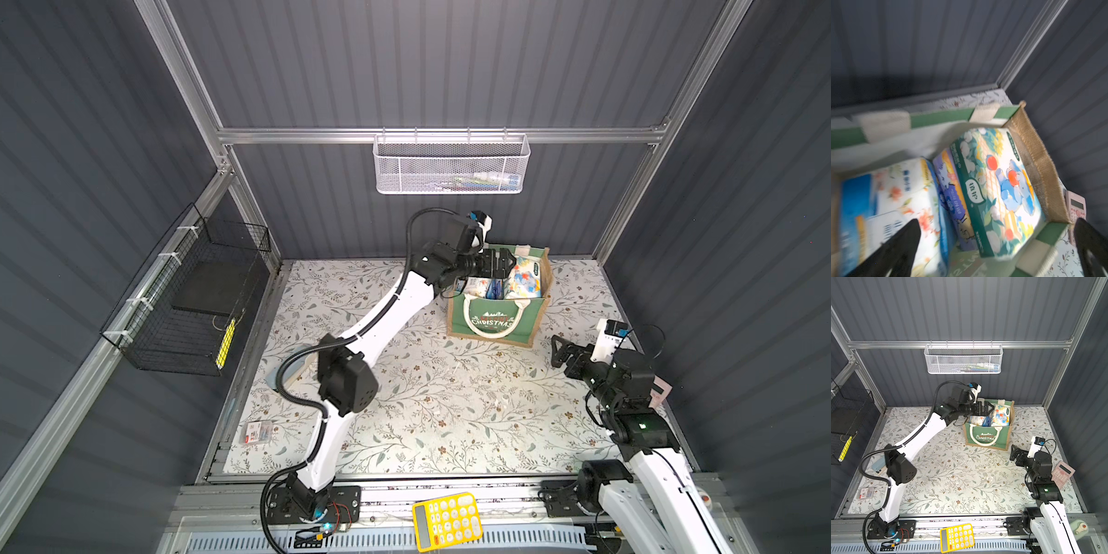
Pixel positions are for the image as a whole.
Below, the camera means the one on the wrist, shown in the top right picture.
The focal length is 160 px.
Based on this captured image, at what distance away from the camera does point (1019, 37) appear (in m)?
0.48

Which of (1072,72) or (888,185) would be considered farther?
(1072,72)

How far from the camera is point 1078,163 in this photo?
0.49 metres

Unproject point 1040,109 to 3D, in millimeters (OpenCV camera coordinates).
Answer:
(274, -102, 556)

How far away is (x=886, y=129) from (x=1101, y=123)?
0.53 m

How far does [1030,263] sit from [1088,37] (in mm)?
514

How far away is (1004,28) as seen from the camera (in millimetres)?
418

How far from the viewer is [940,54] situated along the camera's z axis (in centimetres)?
39.4

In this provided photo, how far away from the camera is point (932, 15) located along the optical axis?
12.33 inches

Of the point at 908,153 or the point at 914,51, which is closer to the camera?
the point at 908,153

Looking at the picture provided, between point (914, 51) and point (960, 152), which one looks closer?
point (960, 152)

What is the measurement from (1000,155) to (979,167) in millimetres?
35

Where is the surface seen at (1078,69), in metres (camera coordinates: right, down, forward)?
(0.327, -0.195, 0.414)

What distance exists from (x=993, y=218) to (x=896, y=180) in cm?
11.7

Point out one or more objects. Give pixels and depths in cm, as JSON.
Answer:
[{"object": "cartoon-printed white tissue pack", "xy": [1002, 192], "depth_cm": 18.9}, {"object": "purple pack", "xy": [948, 192], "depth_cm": 22.5}, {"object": "white-blue-orange pack", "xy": [887, 196], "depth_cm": 18.2}]

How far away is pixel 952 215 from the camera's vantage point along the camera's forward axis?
22.5 cm

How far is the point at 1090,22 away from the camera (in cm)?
36.2

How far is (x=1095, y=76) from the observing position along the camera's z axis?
383 millimetres
